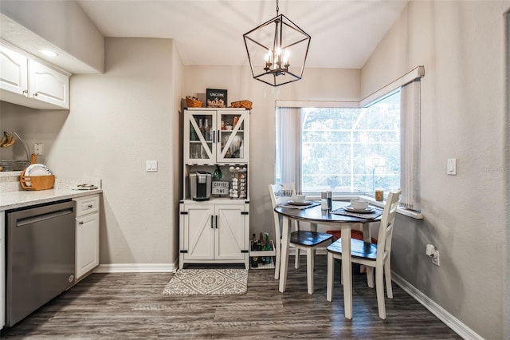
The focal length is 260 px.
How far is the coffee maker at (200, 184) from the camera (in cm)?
307.6
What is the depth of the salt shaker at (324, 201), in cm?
252.0
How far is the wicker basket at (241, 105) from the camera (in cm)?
323.8
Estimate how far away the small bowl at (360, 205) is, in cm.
236.9
